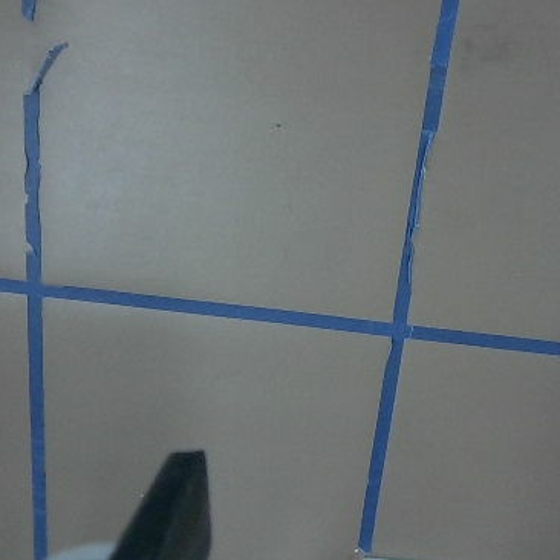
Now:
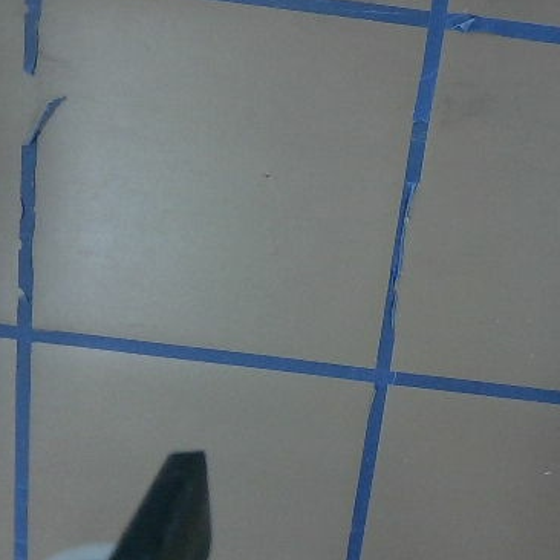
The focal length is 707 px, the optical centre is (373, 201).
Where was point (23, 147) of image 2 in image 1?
[25, 97]
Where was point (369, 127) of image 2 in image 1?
[385, 73]
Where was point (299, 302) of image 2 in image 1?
[313, 255]
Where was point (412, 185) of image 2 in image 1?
[430, 134]
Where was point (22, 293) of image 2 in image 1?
[30, 247]
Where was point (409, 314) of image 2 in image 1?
[426, 267]
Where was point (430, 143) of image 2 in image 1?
[449, 89]
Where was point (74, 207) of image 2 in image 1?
[80, 159]
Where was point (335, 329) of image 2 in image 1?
[351, 283]
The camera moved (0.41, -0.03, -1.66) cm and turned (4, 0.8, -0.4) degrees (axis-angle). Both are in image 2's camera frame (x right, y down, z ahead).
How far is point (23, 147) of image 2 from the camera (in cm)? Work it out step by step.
In image 1: (25, 97)
Lens distortion: small
With the camera's turn undone = (25, 97) rotated by (-4, -0.8, 0.4) degrees = (16, 144)
Shift in x = 16 - 23 = -7 px, too small to triangulate
Estimated depth: about 45.1 cm
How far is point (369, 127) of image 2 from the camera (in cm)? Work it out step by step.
In image 1: (385, 73)
Lens distortion: small
With the camera's turn undone = (385, 73) rotated by (-4, -0.8, 0.4) degrees = (376, 123)
Shift in x = 376 - 369 = 7 px, too small to triangulate
Estimated depth: about 44.7 cm
